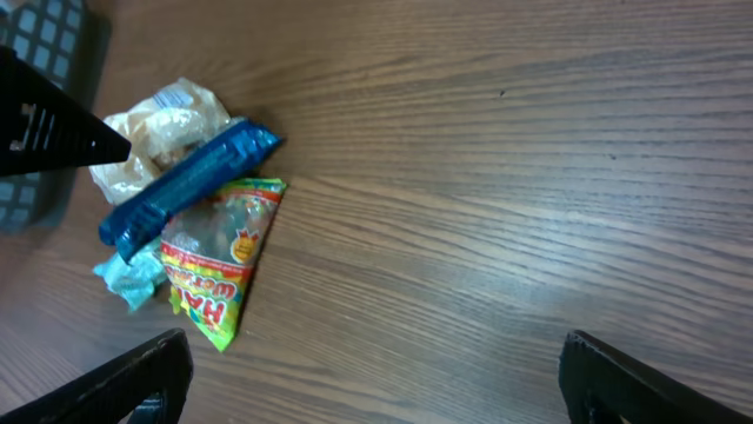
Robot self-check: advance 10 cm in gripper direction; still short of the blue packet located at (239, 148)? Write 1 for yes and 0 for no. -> 1
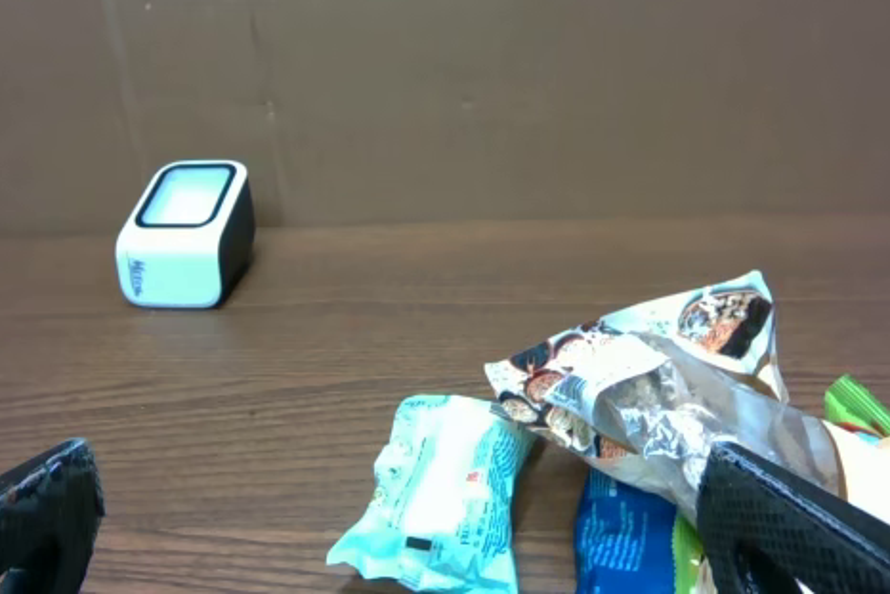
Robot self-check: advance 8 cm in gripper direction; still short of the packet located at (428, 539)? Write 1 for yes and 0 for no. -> 1
